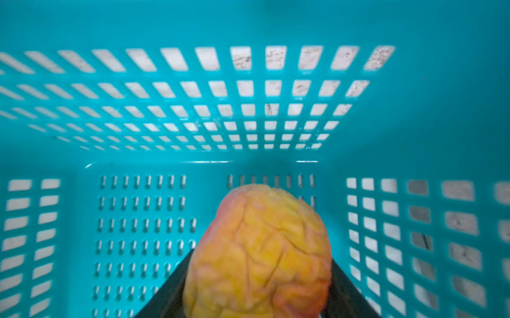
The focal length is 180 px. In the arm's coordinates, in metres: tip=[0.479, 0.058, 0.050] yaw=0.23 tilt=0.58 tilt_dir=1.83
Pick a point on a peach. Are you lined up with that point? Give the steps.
Peach: at (259, 248)
Going straight down, the gripper lands at: (258, 259)
Gap right in the picture ≈ 0.001 m
Gap up in the picture ≈ 0.016 m
Picture right, in the arm's axes = (cos(yaw), sin(yaw)) = (cos(0.23), sin(0.23)) = (0.974, 0.228)
Picture up, in the arm's axes = (-sin(yaw), cos(yaw)) = (-0.228, 0.974)
Move = gap right * picture right + gap up * picture up = 0.001 * (0.974, 0.228) + 0.016 * (-0.228, 0.974) = (-0.003, 0.016) m
Target = tip + move = (0.479, 0.058) + (-0.003, 0.016) = (0.476, 0.074) m
Distance to move = sqrt((-0.003)^2 + 0.016^2) = 0.016 m
Lined up (within 0.02 m)? 0.016 < 0.02, so yes
